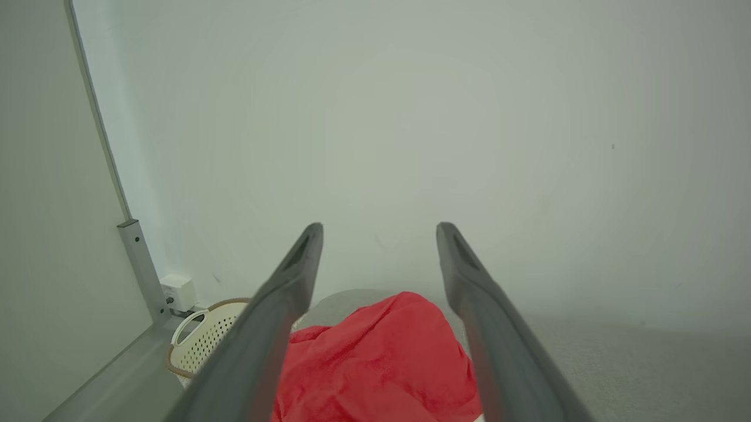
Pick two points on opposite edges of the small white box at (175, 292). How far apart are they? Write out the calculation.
True span ≈ 7.3 cm
Edges: (165, 296), (193, 287)
Span in pixels = √((193 - 165)² + (296 - 287)²) = 29 px
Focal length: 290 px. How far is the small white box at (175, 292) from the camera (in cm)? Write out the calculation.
Distance = focal length · true span / span in pixels = 290 · 7.3 / 29 = 73.0 cm
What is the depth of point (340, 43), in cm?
47.7
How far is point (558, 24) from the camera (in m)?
0.389
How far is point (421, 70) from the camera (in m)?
0.457
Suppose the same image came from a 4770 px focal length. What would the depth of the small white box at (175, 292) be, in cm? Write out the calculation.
Distance = focal length · true span / span in pixels = 4770 · 7.3 / 29 = 1200.7 cm
